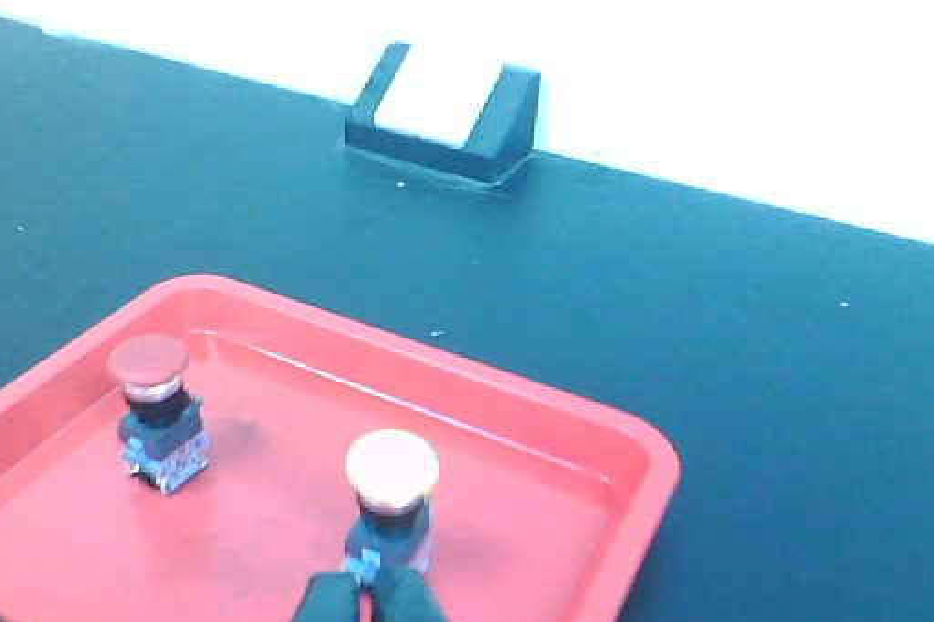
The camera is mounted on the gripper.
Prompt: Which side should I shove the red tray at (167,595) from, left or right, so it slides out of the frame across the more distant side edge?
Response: left

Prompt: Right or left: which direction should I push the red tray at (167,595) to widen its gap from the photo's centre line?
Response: left

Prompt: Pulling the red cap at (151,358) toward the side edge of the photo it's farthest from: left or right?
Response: right

